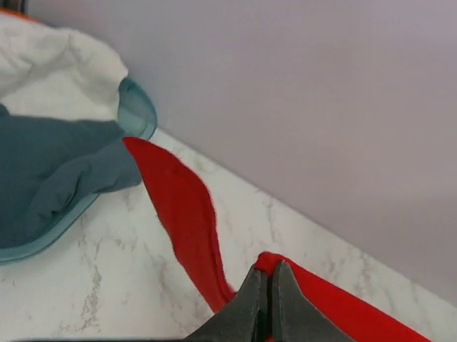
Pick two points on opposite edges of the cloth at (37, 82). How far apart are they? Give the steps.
Actual size ~ 12.3 cm
Edge pixels: (36, 116), (41, 24)
Size in pixels = sqrt((41 - 36)**2 + (116 - 24)**2) = 92 px
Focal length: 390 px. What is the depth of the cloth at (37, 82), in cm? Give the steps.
Depth = focal length * actual size / size in pixels = 390 * 12.3 / 92 = 52.1 cm
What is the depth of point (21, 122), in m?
0.520
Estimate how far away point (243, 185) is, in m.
0.773
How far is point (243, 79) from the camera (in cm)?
60.5
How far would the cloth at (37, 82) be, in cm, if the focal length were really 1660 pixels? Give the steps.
Depth = focal length * actual size / size in pixels = 1660 * 12.3 / 92 = 221.9 cm
